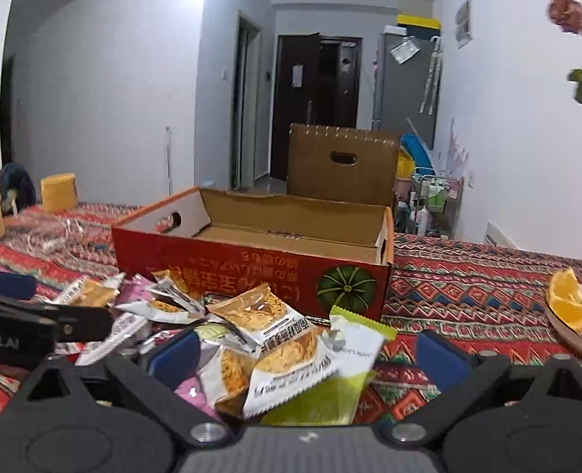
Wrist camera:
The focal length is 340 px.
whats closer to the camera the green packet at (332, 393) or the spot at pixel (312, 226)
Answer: The closer one is the green packet at (332, 393).
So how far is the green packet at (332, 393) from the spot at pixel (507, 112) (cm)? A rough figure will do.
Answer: That's roughly 149cm.
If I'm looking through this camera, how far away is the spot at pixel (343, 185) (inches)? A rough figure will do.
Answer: 47in from the camera.
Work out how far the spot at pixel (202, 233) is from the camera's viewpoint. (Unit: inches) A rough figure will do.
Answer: Its depth is about 22in.
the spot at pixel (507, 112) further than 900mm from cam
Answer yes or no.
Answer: Yes
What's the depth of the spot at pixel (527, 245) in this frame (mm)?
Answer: Roughly 978mm from the viewpoint.
